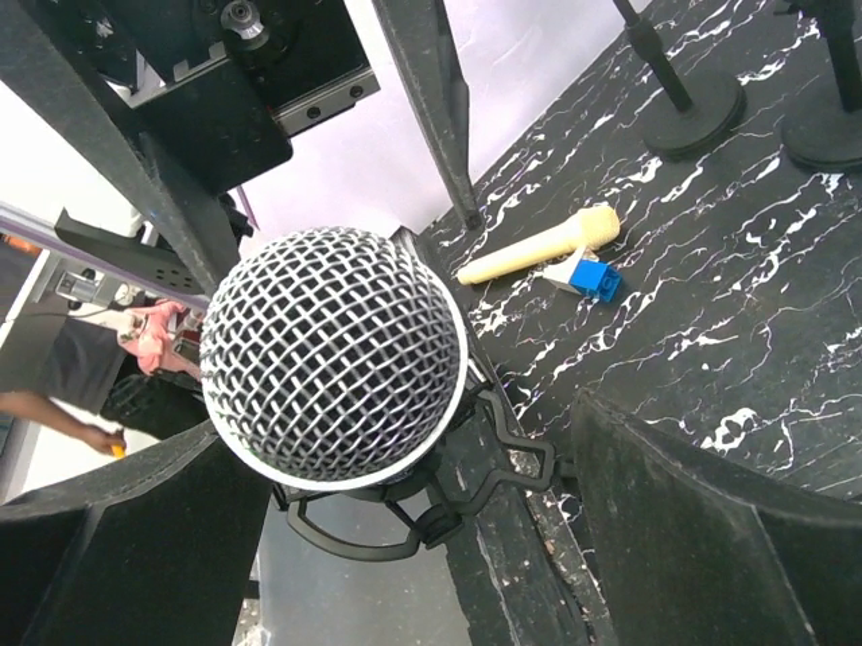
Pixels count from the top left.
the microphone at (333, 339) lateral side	left
